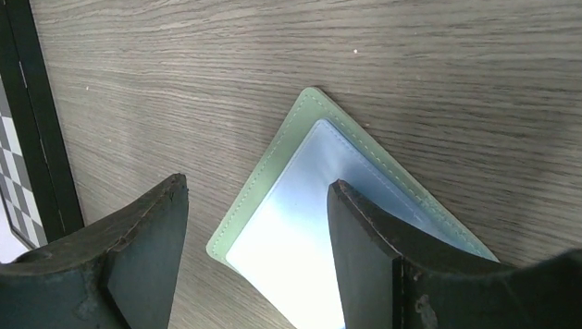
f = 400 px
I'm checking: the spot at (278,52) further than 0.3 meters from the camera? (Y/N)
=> N
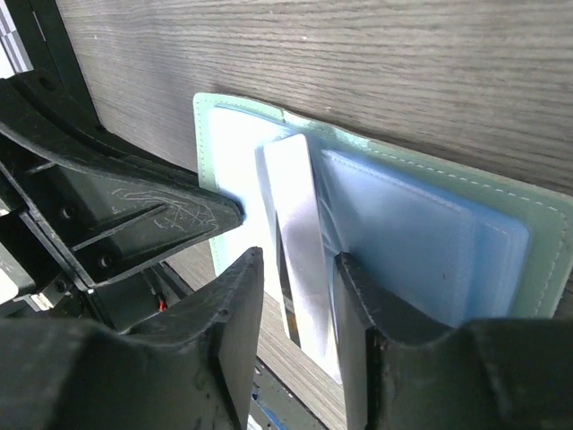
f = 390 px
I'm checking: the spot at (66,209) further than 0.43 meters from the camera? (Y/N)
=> N
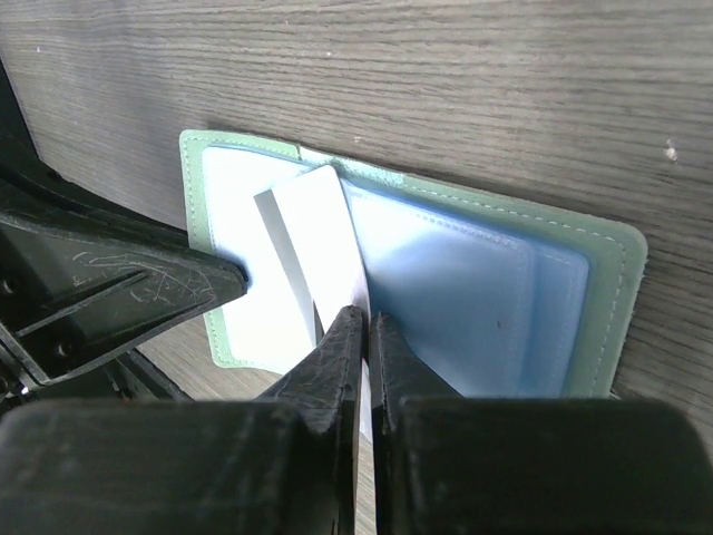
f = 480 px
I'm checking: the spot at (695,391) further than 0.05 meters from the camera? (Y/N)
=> Y
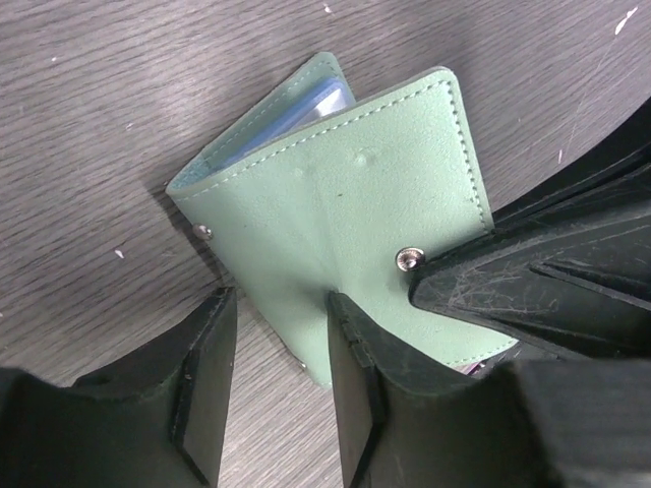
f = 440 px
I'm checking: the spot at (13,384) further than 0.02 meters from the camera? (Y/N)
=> Y
